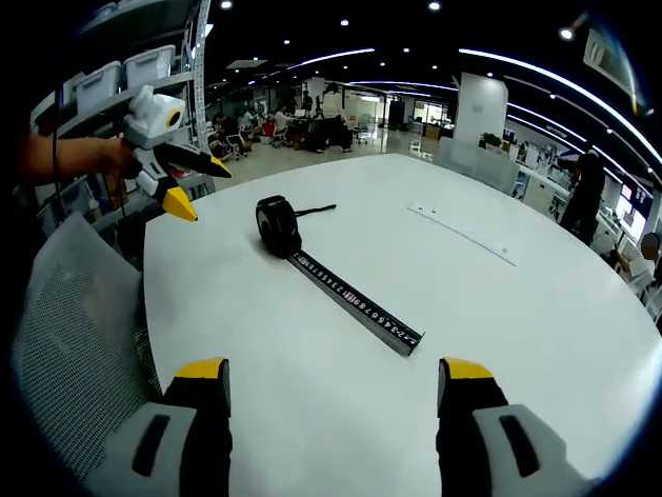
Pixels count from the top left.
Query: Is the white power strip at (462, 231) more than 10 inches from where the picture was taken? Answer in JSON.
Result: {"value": true}
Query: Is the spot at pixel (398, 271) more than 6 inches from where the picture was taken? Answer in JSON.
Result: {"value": true}
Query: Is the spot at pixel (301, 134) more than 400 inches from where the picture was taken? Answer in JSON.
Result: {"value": false}
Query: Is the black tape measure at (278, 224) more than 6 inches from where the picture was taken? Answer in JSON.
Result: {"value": true}
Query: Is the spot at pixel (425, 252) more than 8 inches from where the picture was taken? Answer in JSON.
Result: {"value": true}
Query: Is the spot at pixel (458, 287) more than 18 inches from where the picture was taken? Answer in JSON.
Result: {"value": false}
